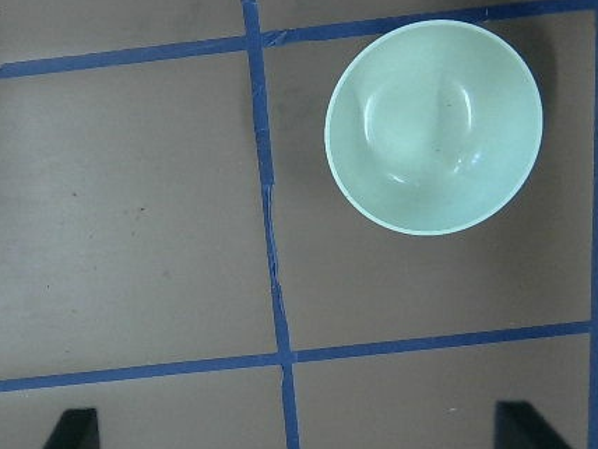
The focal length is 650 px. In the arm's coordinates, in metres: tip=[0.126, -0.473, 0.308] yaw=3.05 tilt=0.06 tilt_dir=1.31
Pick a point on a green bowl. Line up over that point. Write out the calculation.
Green bowl: pixel (435, 113)
Going straight down, the gripper lands at: (266, 190)
Error right in the image ≈ 0.119 m
Error up in the image ≈ 0.054 m
Image right, in the arm's axes = (cos(yaw), sin(yaw)) = (cos(3.05), sin(3.05)) = (-0.996, 0.091)
Image up, in the arm's axes = (-sin(yaw), cos(yaw)) = (-0.091, -0.996)
Move = error right × image right + error up × image up = 0.119 × (-0.996, 0.091) + 0.054 × (-0.091, -0.996) = (-0.123, -0.043) m
New position = tip + move = (0.126, -0.473) + (-0.123, -0.043) = (0.003, -0.516) m
Distance to move = √((-0.123)² + (-0.043)²) = 0.130 m
Already lined up (within 0.02 m)? 0.130 ≥ 0.02, so no
